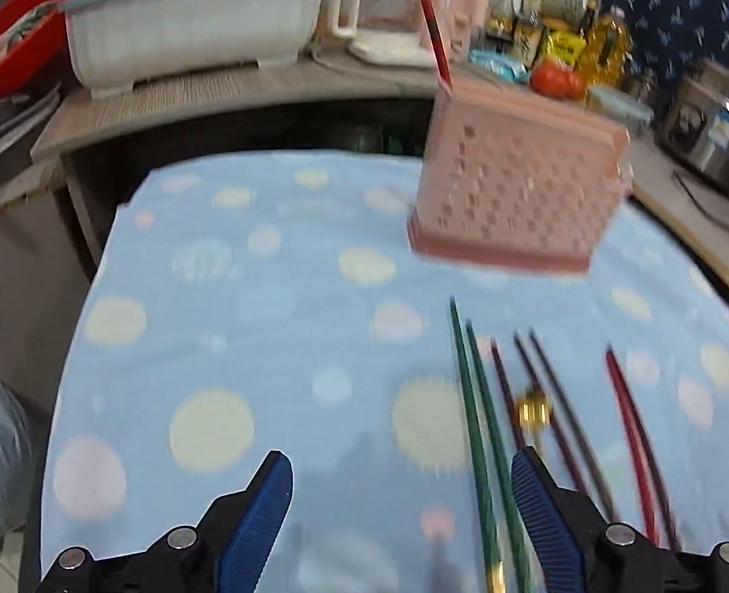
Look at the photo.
Tell me how far it is between the gold spoon at 533,413 and the pink perforated utensil basket at 516,192.
Answer: 6.8 inches
Tell me how far it is between the blue dotted cloth at 265,346 and the rice cooker at 720,125.
Answer: 34.6 inches
Tell me how far it is between the grey dish rack at 198,25 and the surface at 562,457.
Answer: 25.4 inches
Tell me how far it is between the surface at 93,315 and the surface at 610,372.
Answer: 15.7 inches
Tell me how far it is between the surface at 517,238 and the surface at 304,490.
Answer: 10.3 inches
Tell me how far it is between the surface at 590,586 and the surface at 190,482.
Answer: 7.9 inches
What distance is the blue dotted cloth at 265,346 from the camera at?
Answer: 10.4 inches
Please verify whether the lens is less than 4 inches from the surface at 562,457.
Answer: no
